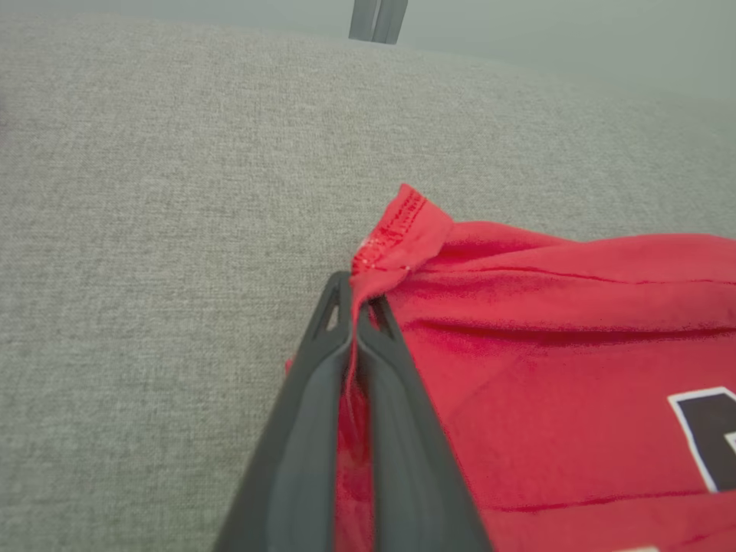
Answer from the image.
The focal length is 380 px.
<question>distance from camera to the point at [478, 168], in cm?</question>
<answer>19.4</answer>
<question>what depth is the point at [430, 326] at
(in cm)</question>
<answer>13.2</answer>
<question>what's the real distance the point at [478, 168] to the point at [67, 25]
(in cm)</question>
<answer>26.2</answer>
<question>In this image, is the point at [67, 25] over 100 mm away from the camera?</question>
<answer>Yes.</answer>
